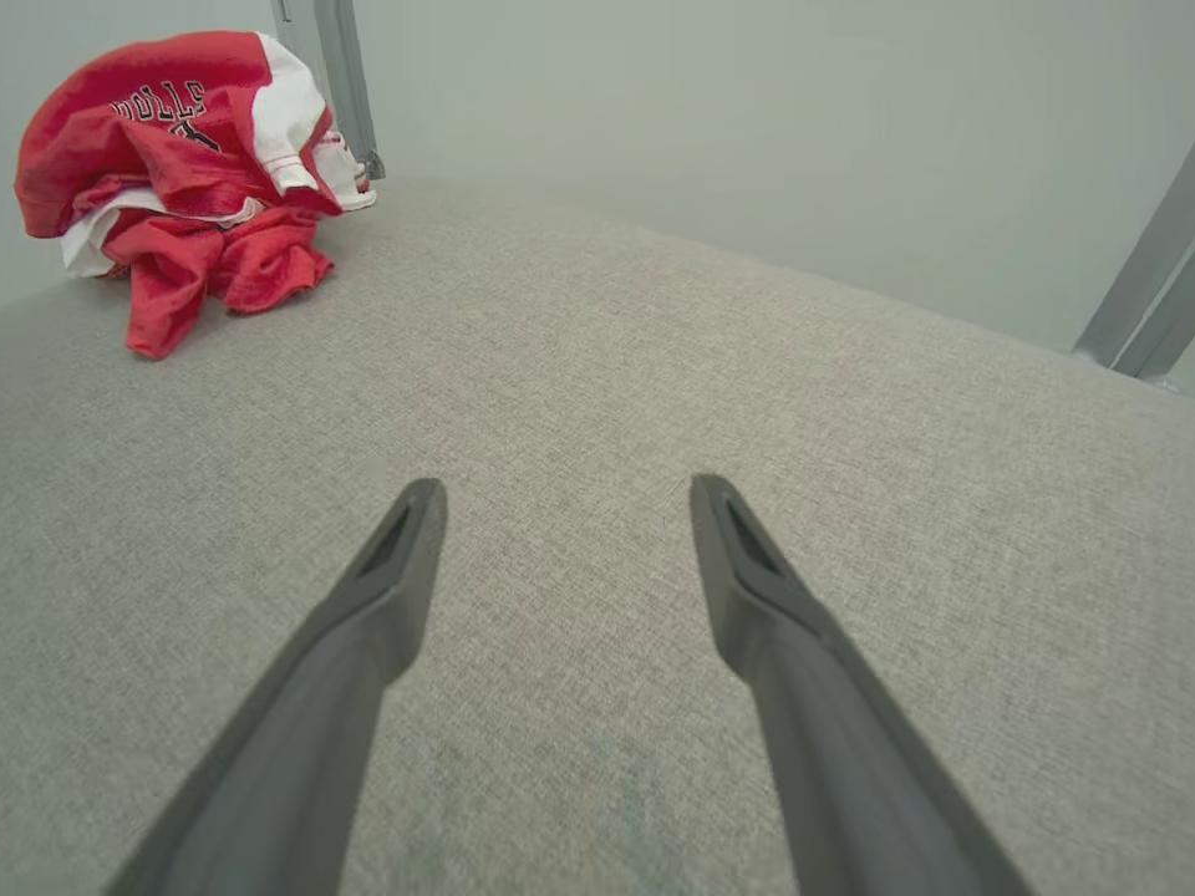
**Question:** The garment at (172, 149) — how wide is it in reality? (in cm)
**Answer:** 16.7

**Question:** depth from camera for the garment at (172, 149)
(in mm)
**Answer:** 309

